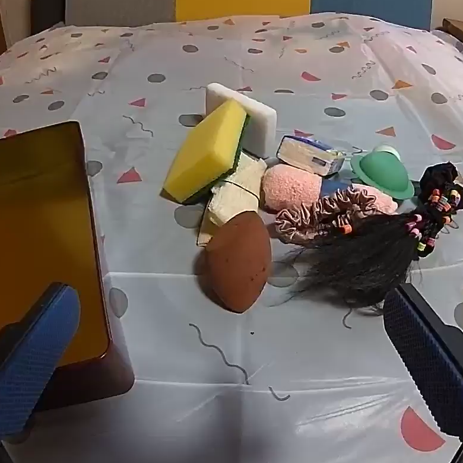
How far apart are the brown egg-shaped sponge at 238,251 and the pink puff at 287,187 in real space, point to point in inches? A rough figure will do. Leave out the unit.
4
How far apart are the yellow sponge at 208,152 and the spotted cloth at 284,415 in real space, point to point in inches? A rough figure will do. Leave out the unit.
8
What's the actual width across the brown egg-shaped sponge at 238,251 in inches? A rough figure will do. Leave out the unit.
2
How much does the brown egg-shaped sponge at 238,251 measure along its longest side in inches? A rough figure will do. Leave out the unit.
3
